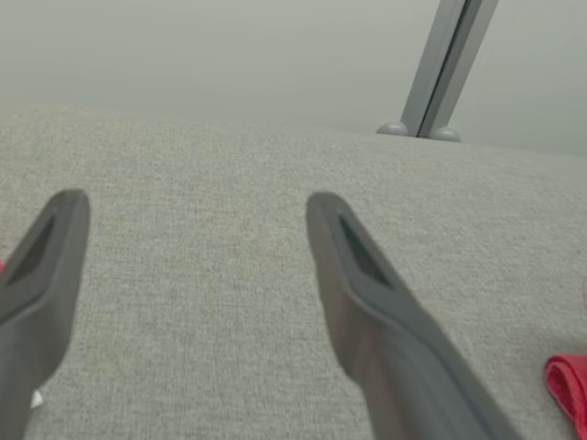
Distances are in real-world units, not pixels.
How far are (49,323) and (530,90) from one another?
30.47 inches

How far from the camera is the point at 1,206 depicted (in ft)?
0.91

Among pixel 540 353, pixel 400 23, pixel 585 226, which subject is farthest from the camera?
pixel 400 23

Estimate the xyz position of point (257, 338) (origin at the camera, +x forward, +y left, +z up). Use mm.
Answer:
(242, 15, -48)

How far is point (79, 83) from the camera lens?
2.230ft

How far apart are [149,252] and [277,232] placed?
0.07 m

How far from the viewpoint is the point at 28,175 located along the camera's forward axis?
306 mm

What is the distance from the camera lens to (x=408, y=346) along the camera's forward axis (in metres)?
0.08

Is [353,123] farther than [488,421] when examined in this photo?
Yes

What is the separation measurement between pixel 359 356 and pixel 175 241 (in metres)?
0.21

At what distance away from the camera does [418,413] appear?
0.235ft

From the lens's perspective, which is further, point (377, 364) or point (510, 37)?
point (510, 37)

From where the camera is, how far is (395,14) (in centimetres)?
67.3

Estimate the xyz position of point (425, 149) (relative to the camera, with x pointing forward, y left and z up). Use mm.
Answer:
(428, -94, 52)

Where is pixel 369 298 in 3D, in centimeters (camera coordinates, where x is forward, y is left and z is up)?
(8.3, -1.0, -1.1)

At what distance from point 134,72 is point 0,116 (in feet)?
1.10

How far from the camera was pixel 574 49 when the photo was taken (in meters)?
0.72

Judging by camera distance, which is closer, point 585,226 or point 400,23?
point 585,226

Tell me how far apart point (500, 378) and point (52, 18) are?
0.61 meters

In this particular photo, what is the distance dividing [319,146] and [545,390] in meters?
0.21

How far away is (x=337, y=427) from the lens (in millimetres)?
216

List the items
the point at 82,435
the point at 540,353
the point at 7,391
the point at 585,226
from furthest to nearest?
1. the point at 585,226
2. the point at 540,353
3. the point at 82,435
4. the point at 7,391

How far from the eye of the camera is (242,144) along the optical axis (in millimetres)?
385
